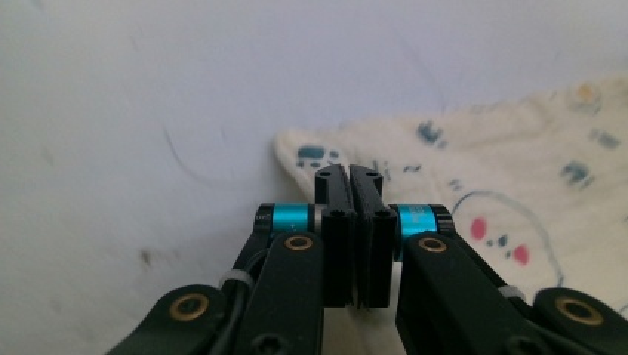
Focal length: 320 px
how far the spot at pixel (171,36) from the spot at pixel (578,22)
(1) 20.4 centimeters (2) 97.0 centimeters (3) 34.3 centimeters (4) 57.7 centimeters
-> (3)
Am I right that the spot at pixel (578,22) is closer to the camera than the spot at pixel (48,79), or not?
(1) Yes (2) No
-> (2)
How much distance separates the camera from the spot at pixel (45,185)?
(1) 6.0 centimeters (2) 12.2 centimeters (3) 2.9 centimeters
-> (2)
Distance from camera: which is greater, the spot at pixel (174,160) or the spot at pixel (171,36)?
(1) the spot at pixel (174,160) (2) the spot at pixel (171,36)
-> (2)
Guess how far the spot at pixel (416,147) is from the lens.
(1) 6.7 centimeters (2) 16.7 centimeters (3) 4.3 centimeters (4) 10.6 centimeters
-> (2)
